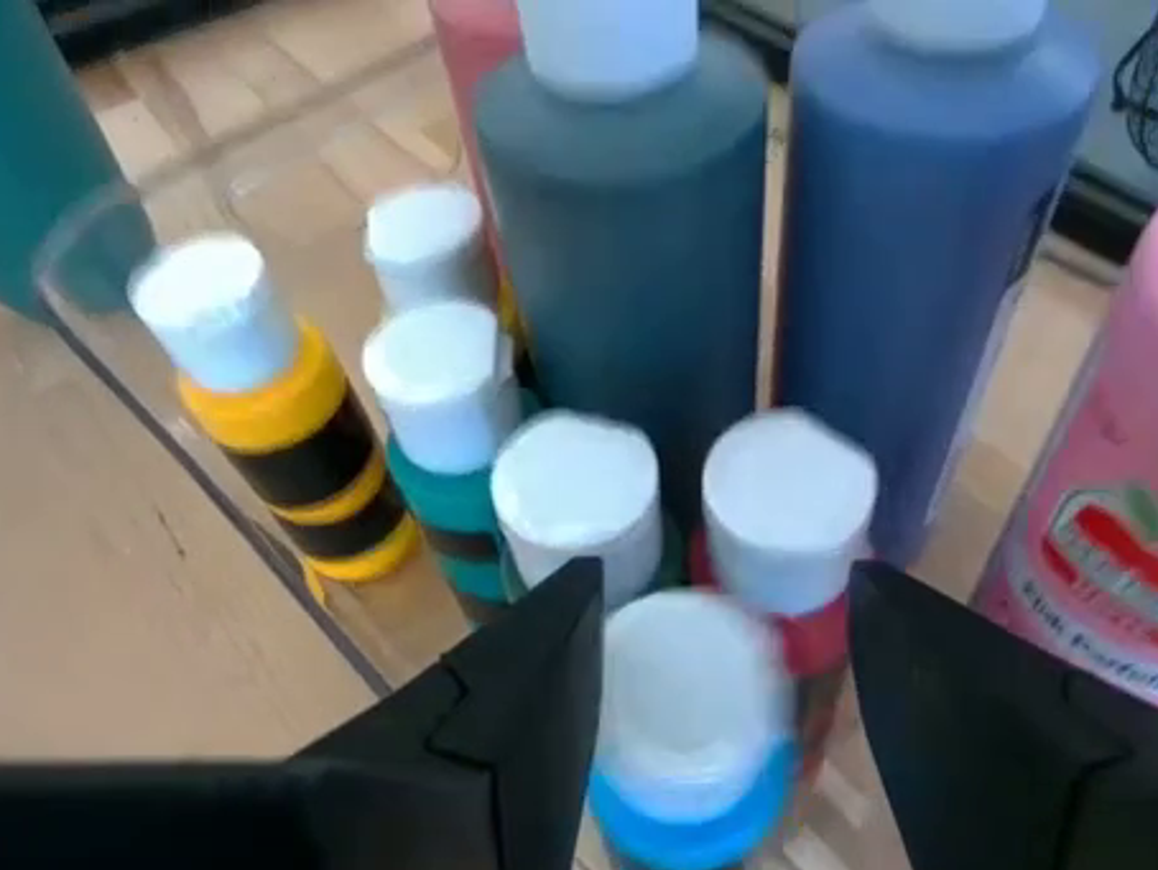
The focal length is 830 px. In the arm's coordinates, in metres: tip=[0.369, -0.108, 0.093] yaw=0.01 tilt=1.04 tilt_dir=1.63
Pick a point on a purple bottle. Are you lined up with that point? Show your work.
Purple bottle: at (927, 182)
Spot straight below the gripper: (738, 646)
Offset right in the picture ~ 0.035 m
Offset up in the picture ~ 0.063 m
Picture right, in the arm's axes = (cos(yaw), sin(yaw)) = (cos(0.01), sin(0.01)) = (1.000, 0.010)
Picture up, in the arm's axes = (-sin(yaw), cos(yaw)) = (-0.010, 1.000)
Move = offset right * picture right + offset up * picture up = 0.035 * (1.000, 0.010) + 0.063 * (-0.010, 1.000) = (0.034, 0.063) m
Goal = tip + move = (0.369, -0.108) + (0.034, 0.063) = (0.403, -0.045) m
Distance to move = sqrt(0.034**2 + 0.063**2) = 0.072 m
Lined up (within 0.02 m)? 0.072 >= 0.02, so no
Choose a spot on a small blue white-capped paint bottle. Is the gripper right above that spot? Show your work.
Small blue white-capped paint bottle: at (679, 728)
Spot straight below the gripper: (738, 646)
Offset right in the picture ~ -0.009 m
Offset up in the picture ~ -0.011 m
Picture right, in the arm's axes = (cos(yaw), sin(yaw)) = (cos(0.01), sin(0.01)) = (1.000, 0.010)
Picture up, in the arm's axes = (-sin(yaw), cos(yaw)) = (-0.010, 1.000)
Move = offset right * picture right + offset up * picture up = -0.009 * (1.000, 0.010) + (-0.011) * (-0.010, 1.000) = (-0.009, -0.011) m
Goal = tip + move = (0.369, -0.108) + (-0.009, -0.011) = (0.360, -0.119) m
Distance to move = sqrt((-0.009)**2 + (-0.011)**2) = 0.014 m
Lined up (within 0.02 m)? 0.014 < 0.02, so yes
